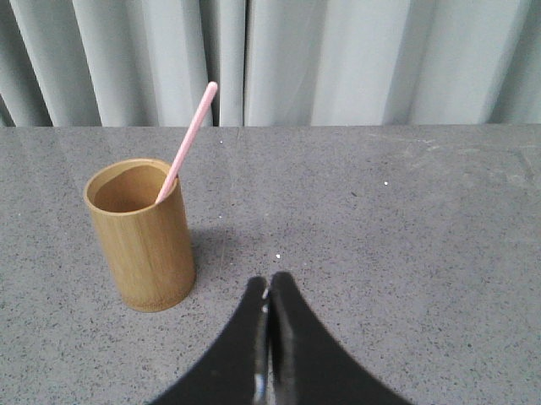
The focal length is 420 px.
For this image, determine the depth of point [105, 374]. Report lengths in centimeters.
36cm
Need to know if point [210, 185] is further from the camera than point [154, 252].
yes
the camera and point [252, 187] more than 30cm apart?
yes
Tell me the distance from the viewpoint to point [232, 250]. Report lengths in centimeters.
48cm
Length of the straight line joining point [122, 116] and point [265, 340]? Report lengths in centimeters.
69cm
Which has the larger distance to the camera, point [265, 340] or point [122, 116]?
point [122, 116]
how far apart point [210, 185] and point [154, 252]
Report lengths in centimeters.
22cm
